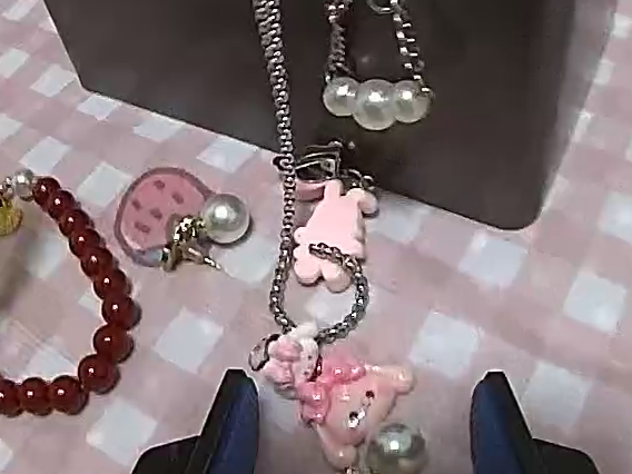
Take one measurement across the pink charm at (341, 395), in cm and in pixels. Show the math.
Actual span ~ 1.6 cm
Edges: (315, 377), (382, 425)
Span in the image = sqrt((382 - 315)**2 + (425 - 377)**2) = 82 px
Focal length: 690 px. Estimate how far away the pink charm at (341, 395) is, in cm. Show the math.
Distance = focal length * actual span / span in the image = 690 * 1.6 / 82 = 13.5 cm
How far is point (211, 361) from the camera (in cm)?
13.7
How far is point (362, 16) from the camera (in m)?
0.125
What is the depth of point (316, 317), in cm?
14.2
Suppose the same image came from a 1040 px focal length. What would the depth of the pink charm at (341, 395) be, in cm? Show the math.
Distance = focal length * actual span / span in the image = 1040 * 1.6 / 82 = 20.3 cm
